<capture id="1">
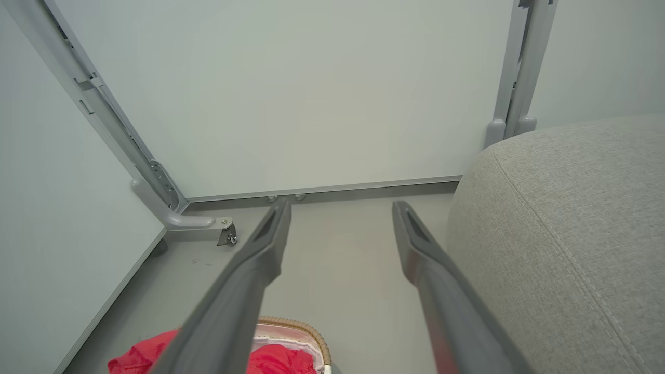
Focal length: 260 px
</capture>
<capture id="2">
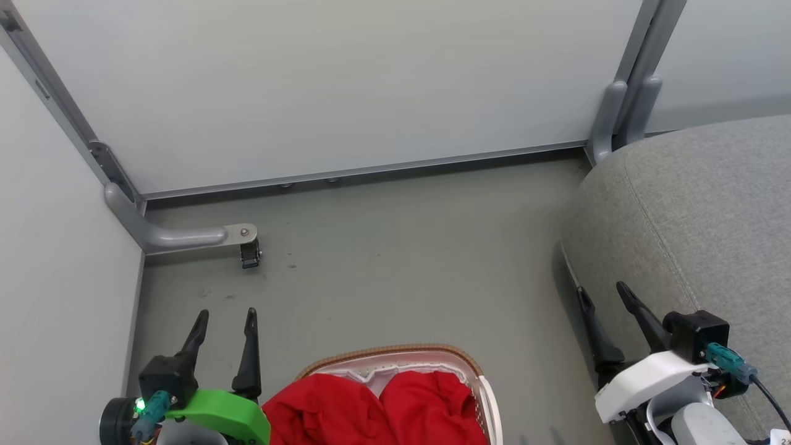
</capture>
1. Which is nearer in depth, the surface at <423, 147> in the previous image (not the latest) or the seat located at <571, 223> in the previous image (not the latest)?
seat located at <571, 223> in the previous image (not the latest)
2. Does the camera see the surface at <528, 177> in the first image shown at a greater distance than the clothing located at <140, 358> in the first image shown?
no
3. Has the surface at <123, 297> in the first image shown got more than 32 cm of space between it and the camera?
yes
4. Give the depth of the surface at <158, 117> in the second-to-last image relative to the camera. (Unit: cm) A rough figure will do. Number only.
69
